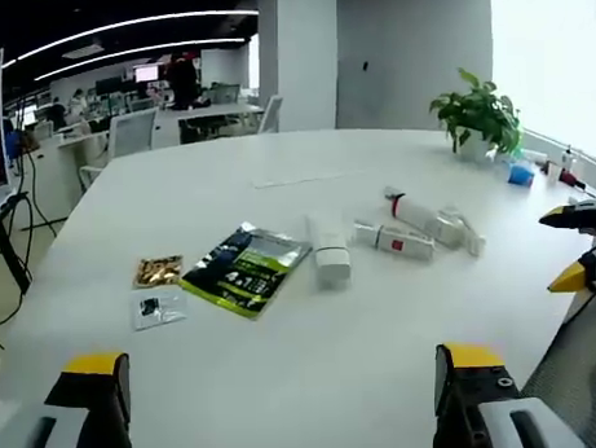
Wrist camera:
Prompt: Where along the depth axis is the spot at (x=438, y=222), counting from the camera (feet)?
Response: 1.3

Prompt: Compared with the spot at (x=237, y=416), is the spot at (x=345, y=82) closer to the camera? Return a boolean.
Response: False

Prompt: which one is more distant the spot at (x=485, y=70) or the spot at (x=449, y=184)
Response: spot at (x=485, y=70)

Prompt: What's the distance to the spot at (x=334, y=110) from the camera position (feet)?
Response: 10.2

Prompt: Report the depth value at the spot at (x=235, y=3). Report lengths in feet.
Response: 12.3

